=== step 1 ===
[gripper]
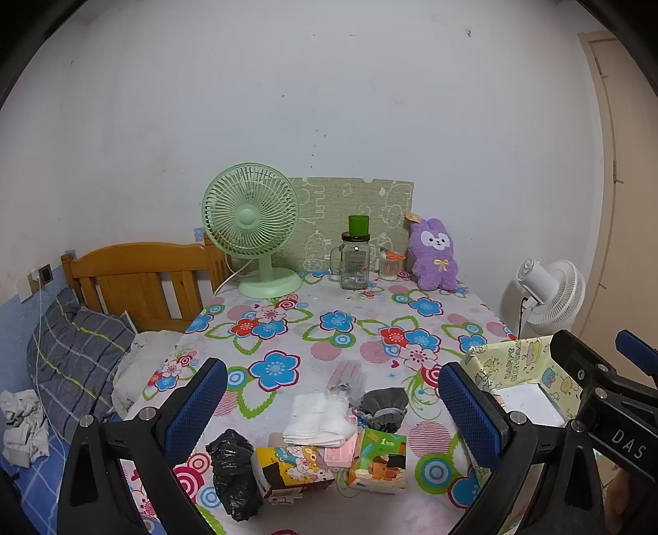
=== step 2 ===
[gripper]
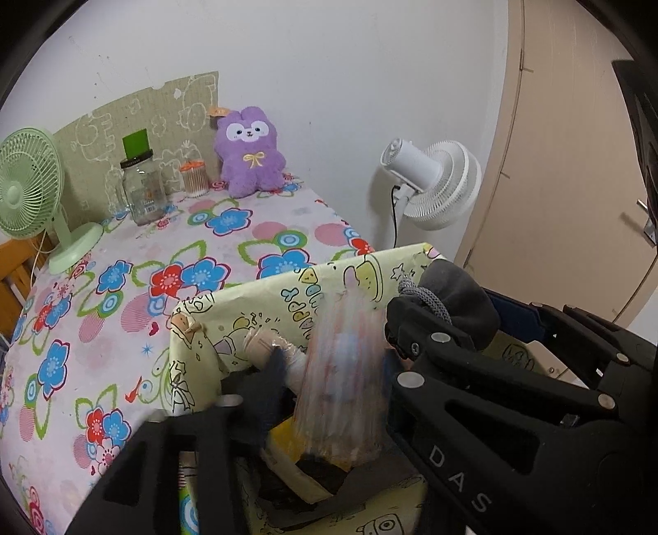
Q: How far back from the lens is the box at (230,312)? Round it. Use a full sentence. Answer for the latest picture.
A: From the lens, the box at (230,312) is about 14 cm away.
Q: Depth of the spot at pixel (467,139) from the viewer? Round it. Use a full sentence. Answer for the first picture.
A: The spot at pixel (467,139) lies at roughly 61 cm from the camera.
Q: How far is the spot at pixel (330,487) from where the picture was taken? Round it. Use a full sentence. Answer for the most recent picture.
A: The range from the camera to the spot at pixel (330,487) is 10 cm.
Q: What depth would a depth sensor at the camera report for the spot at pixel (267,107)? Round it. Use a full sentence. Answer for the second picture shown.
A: The camera is separated from the spot at pixel (267,107) by 48 cm.
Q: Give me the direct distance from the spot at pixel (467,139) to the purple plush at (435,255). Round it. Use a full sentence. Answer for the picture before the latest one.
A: A string stretched from the spot at pixel (467,139) to the purple plush at (435,255) would measure 41 cm.
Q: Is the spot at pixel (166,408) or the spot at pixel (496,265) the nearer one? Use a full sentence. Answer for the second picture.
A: In the comparison between the spot at pixel (166,408) and the spot at pixel (496,265), the closer to the camera is the spot at pixel (166,408).
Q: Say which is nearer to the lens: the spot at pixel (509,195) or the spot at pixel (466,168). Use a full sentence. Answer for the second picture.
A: Comparing the spot at pixel (509,195) with the spot at pixel (466,168), the nearer to the camera is the spot at pixel (466,168).
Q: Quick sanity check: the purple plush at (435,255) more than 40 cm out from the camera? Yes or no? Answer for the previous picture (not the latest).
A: yes
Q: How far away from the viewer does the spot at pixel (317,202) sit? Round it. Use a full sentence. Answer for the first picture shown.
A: The distance between the lens and the spot at pixel (317,202) is 70 cm.
